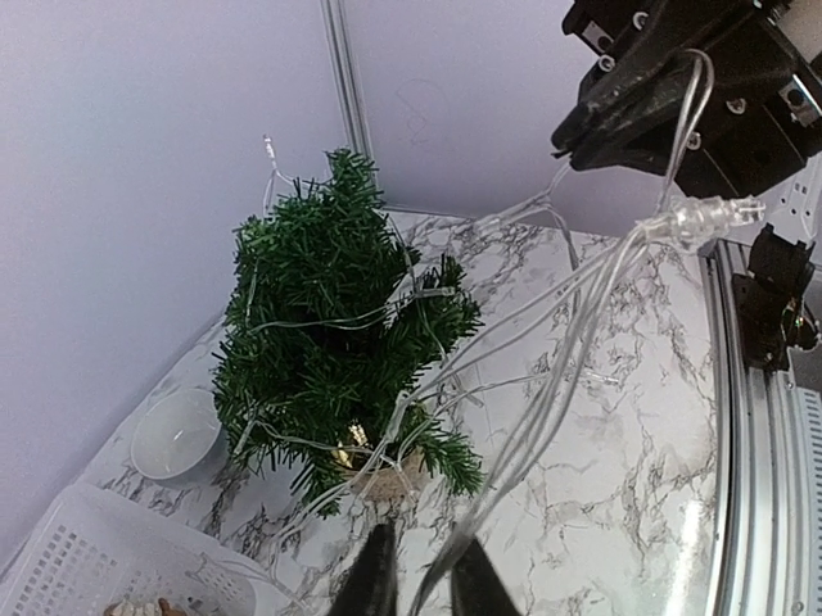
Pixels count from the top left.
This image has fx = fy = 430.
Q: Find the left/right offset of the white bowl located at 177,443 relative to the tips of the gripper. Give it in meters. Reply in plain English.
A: Lining my fingers up with the white bowl located at 177,443 takes a sideways move of 0.277 m to the left.
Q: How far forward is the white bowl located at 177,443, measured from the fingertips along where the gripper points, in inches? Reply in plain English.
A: Measured along the approach axis, the fingertips are short of the white bowl located at 177,443 by 10.5 in.
